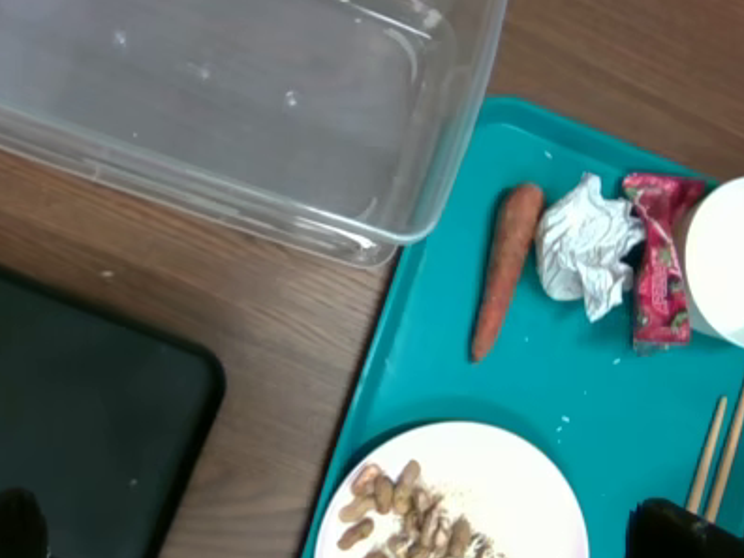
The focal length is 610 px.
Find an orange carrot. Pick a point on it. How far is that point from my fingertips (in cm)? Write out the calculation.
Where the fingertips would meet: at (331, 522), depth: about 9.5 cm
Orange carrot: at (521, 207), depth: about 41.0 cm
Forward = object depth - fingertip depth = 41.0 - 9.5 = 31.5 cm
Right of the fingertips: about 12.4 cm
Down from the fingertips: about -10.0 cm
Distance = sqrt(forward^2 + right^2 + down^2) = sqrt(31.5^2 + 12.4^2 + (-10.0)^2) = 35.3 cm
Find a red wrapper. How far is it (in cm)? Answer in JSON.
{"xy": [664, 194], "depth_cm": 42.1}
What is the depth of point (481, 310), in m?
0.417
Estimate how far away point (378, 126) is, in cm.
42.3
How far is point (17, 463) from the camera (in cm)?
37.9
